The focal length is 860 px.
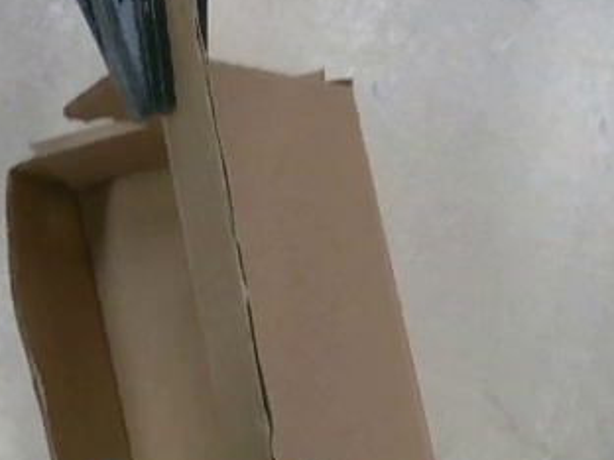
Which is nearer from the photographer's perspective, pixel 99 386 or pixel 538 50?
pixel 99 386

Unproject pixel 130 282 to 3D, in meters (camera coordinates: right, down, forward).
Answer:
(-0.063, 0.019, 0.297)

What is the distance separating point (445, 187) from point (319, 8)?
0.08 m

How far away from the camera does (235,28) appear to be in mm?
309

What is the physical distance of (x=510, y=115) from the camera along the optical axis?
306 millimetres

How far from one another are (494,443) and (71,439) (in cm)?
14.3

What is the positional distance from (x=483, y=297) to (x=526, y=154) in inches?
2.02

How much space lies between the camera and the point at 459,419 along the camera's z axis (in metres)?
0.29

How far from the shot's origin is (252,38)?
1.014 ft

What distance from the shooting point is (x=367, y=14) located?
310mm

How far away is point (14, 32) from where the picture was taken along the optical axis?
309 mm

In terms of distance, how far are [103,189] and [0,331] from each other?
0.208 ft

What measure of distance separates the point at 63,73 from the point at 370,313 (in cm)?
13.9

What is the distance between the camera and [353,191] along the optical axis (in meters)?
0.30

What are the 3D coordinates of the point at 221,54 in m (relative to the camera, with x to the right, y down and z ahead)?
(-0.031, -0.062, 0.308)

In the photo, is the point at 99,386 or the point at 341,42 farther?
the point at 341,42

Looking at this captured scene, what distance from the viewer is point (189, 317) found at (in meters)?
0.29

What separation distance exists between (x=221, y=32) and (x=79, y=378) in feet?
0.43

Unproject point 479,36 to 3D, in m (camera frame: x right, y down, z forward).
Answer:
(0.058, -0.066, 0.309)

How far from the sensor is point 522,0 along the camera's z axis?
12.22 inches
